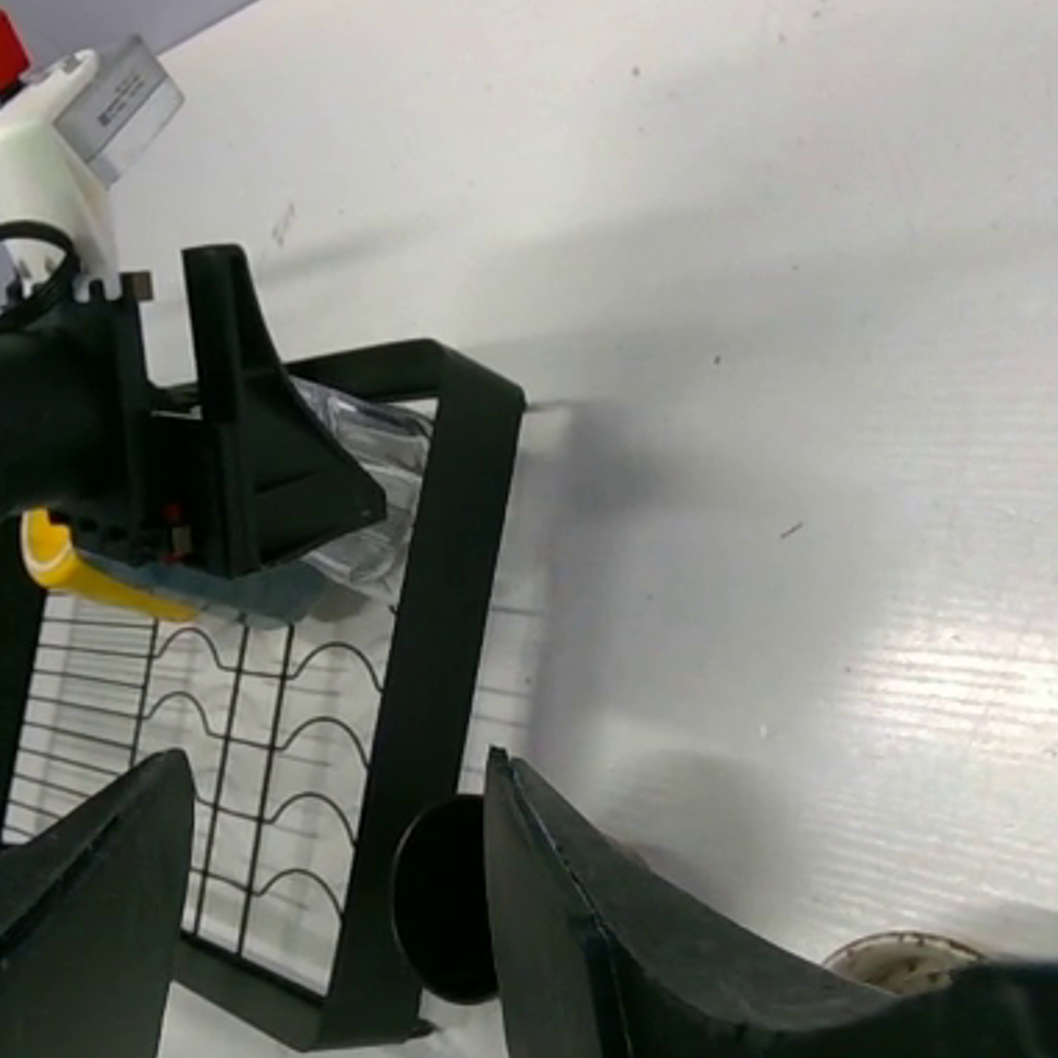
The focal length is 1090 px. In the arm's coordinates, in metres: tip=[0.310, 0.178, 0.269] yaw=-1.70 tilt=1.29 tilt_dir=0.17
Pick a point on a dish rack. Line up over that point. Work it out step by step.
Dish rack: pixel (323, 731)
Where the gripper would land: (1002, 877)
Gap right in the picture ≈ -0.290 m
Gap up in the picture ≈ 0.086 m
Picture right, in the arm's axes = (cos(yaw), sin(yaw)) = (cos(-1.70), sin(-1.70)) = (-0.129, -0.992)
Picture up, in the arm's axes = (-sin(yaw), cos(yaw)) = (0.992, -0.129)
Move = gap right · picture right + gap up · picture up = -0.290 · (-0.129, -0.992) + 0.086 · (0.992, -0.129) = (0.123, 0.277) m
Target = tip + move = (0.310, 0.178) + (0.123, 0.277) = (0.433, 0.455) m
Length of the move = √(0.123² + 0.277²) = 0.303 m
Lined up before moving (within 0.02 m)? 0.303 ≥ 0.02, so no
